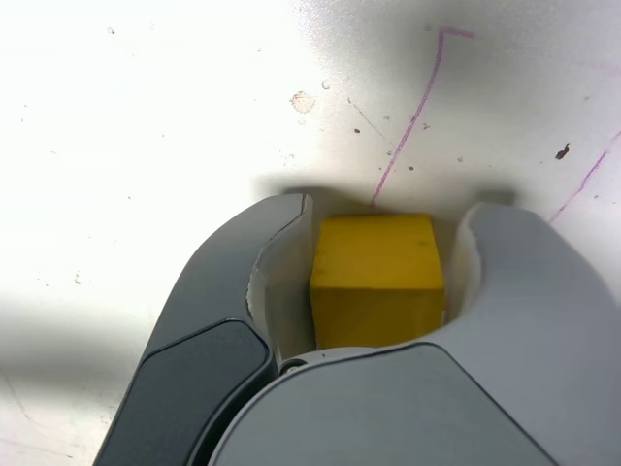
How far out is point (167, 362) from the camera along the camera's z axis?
6.9 centimetres

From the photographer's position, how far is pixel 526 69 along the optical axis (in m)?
0.108

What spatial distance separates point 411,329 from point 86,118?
0.444ft

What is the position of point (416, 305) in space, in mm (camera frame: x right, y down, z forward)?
(32, 21, 112)

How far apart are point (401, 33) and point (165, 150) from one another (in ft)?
0.295

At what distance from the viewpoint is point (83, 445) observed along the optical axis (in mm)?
317

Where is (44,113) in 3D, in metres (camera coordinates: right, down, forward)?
(-0.097, -0.044, 0.138)

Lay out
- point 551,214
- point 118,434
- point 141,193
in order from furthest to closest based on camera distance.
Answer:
1. point 141,193
2. point 551,214
3. point 118,434

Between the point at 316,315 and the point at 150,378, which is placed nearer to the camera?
the point at 150,378

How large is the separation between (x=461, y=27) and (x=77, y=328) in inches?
9.33

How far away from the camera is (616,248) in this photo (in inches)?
5.42

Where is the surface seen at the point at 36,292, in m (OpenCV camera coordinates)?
(-0.146, 0.032, 0.202)

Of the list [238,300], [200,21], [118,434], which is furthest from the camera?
[200,21]

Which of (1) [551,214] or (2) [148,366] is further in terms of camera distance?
(1) [551,214]

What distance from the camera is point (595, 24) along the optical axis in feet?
0.327

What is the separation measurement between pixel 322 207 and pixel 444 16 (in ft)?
0.237

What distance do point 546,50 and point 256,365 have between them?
112 mm

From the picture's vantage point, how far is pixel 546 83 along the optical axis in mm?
109

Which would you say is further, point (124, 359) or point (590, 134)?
point (124, 359)

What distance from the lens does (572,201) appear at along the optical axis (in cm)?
13.0

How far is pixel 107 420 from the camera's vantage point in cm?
28.3

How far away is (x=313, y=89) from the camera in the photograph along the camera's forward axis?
0.393 feet

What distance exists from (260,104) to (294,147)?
1.8cm
